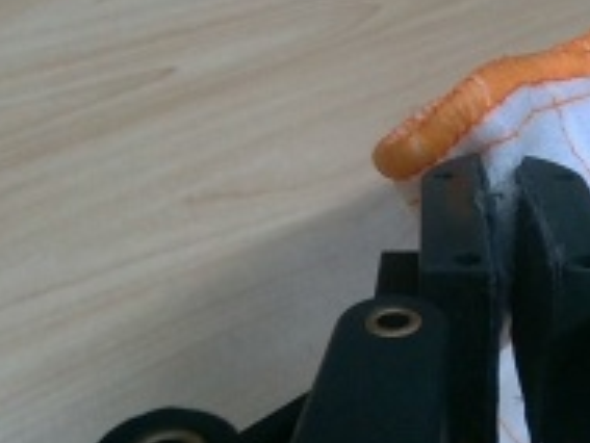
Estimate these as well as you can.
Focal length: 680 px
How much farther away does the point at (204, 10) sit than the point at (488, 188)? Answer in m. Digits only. 0.190
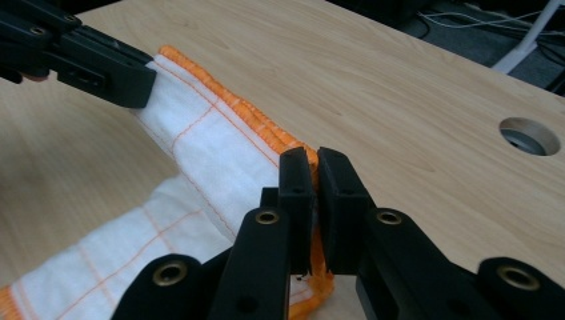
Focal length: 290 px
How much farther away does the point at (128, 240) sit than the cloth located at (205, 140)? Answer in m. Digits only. 0.073
